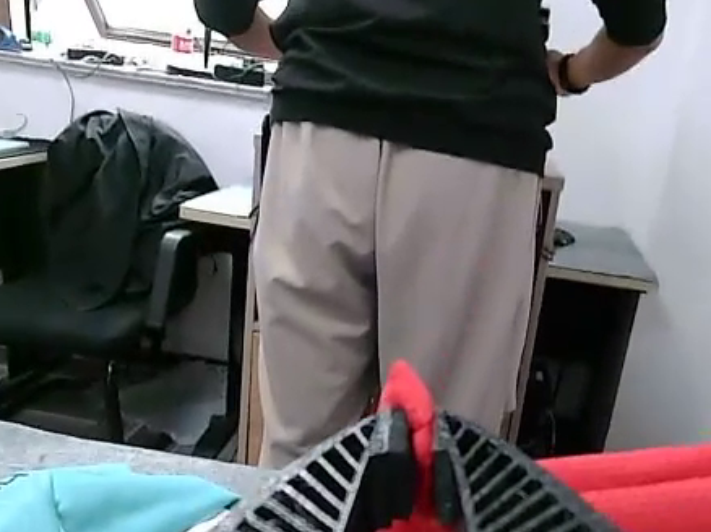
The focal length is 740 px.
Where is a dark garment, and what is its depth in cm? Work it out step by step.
Position in the image: (124, 171)
Edges: (52, 287), (161, 124)
Size in pixels = sqrt((161 - 52)^2 + (287 - 124)^2) = 196 px
Physical size: about 45.0 cm
Depth = focal length * physical size / size in pixels = 740 * 45.0 / 196 = 169.9 cm
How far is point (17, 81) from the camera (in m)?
1.851
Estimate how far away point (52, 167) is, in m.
1.665
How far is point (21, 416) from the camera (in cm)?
169.0
